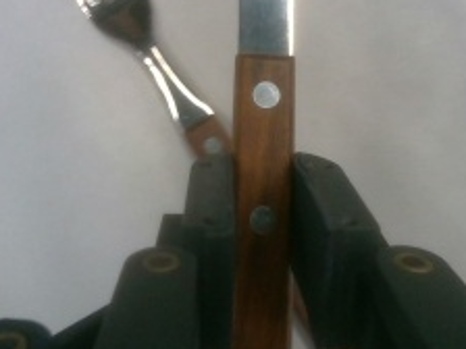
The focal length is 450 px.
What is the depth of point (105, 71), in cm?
17.5
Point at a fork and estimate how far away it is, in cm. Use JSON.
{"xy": [119, 3], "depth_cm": 17.9}
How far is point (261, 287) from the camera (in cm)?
8.7
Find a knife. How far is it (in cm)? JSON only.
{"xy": [265, 117], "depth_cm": 8.6}
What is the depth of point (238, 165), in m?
0.087
